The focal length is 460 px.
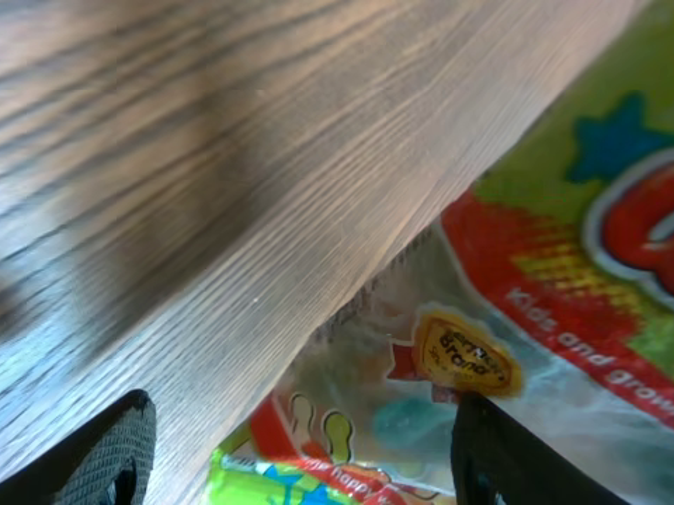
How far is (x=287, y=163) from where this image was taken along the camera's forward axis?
0.15 meters

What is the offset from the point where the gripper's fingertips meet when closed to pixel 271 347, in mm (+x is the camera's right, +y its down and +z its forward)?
(-18, 5, 90)

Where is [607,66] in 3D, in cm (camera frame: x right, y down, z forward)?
(4.2, -2.9, 7.5)

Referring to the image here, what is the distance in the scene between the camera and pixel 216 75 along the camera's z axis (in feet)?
0.36

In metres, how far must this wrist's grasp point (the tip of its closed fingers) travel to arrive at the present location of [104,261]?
0.06

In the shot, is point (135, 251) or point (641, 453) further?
point (135, 251)

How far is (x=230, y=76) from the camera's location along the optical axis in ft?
0.37

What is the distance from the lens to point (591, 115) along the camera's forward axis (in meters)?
0.07

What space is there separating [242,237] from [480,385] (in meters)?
0.08

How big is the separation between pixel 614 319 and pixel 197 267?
100 mm

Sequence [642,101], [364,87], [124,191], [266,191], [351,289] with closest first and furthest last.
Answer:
[642,101] < [124,191] < [266,191] < [364,87] < [351,289]

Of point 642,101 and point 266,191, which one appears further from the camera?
point 266,191

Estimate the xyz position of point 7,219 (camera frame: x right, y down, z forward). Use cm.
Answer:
(-6.2, -0.6, 8.0)

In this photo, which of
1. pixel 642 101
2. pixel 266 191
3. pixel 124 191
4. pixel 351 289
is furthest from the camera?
pixel 351 289

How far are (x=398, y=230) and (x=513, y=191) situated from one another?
0.17 m

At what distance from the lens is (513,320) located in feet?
0.28

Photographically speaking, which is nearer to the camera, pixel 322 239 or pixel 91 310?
pixel 91 310

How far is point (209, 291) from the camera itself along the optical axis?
0.455 feet

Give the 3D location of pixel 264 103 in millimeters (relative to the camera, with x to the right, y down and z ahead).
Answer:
(-20, -42, 127)

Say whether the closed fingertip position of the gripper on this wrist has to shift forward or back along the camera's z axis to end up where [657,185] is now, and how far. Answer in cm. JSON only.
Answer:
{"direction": "back", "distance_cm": 2.3}

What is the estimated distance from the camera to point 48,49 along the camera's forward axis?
2.96 inches

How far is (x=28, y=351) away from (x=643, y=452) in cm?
12.4

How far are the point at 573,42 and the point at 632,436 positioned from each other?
1.496 feet

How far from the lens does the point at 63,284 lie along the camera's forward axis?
0.311 feet

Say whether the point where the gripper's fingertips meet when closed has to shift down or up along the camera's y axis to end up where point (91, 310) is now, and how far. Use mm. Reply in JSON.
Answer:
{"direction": "up", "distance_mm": 20}

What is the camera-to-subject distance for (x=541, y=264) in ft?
0.27
